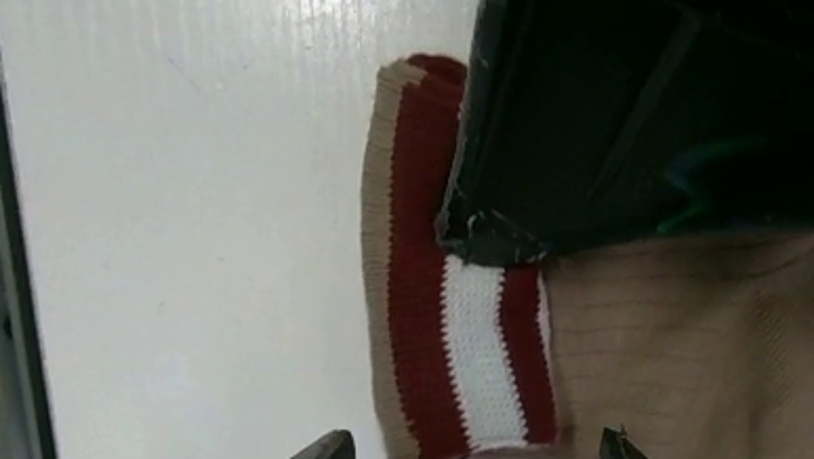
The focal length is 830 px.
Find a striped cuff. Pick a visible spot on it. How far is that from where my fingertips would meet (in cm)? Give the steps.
Where the fingertips would meet: pixel (473, 454), depth ~ 14.9 cm
Striped cuff: pixel (459, 329), depth ~ 16.4 cm
Forward = object depth - fingertip depth = 16.4 - 14.9 = 1.5 cm
Right of the fingertips ~ -0.3 cm
Down from the fingertips ~ -2.3 cm
Total distance = sqrt(forward**2 + right**2 + down**2) = sqrt(1.5**2 + (-0.3)**2 + (-2.3)**2) = 2.8 cm
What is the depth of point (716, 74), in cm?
10.5
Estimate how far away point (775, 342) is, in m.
0.17
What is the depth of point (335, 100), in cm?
17.5
